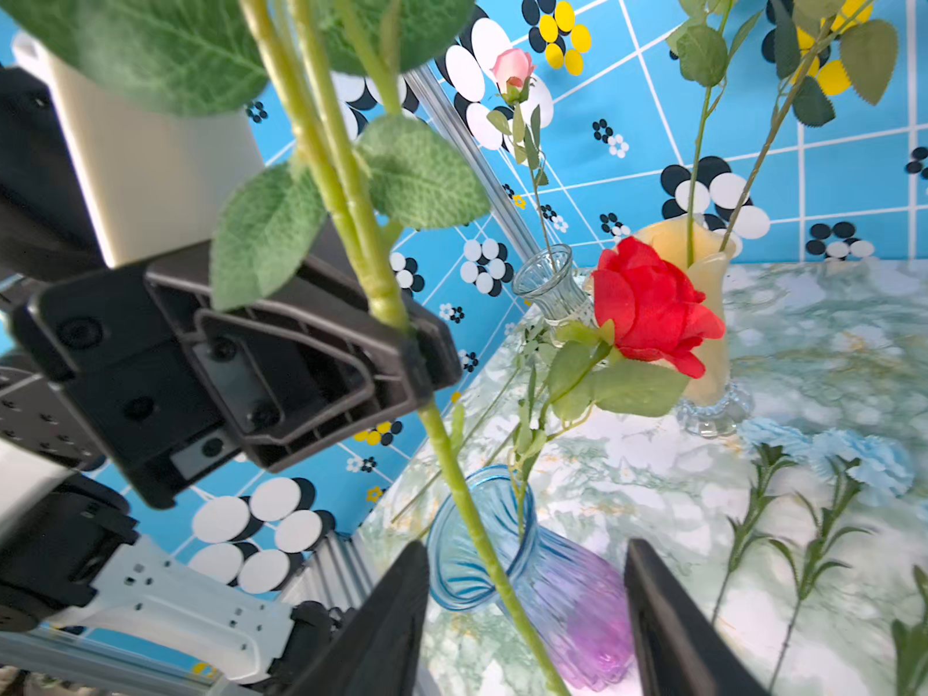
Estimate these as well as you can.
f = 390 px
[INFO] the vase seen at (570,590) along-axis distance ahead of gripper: 0.137 m
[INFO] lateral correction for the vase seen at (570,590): Right
